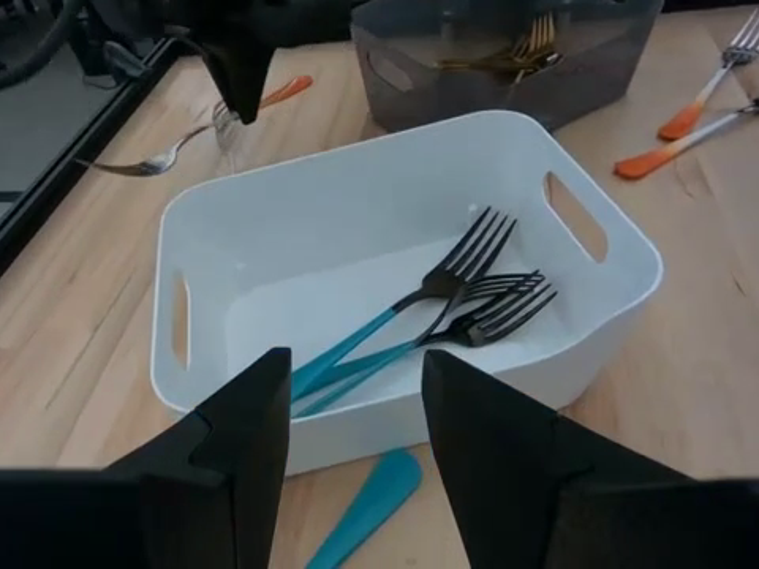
Prompt: Which of the blue handle at (x=391, y=482) or the blue-handled utensil at (x=494, y=321) would a wiper moving upward from the image's bottom border reach sooner?
Response: the blue handle

Prompt: If a plan requires the blue-handled utensil at (x=494, y=321) to be left of the gripper in the camera view, is that requirement met?
Response: no

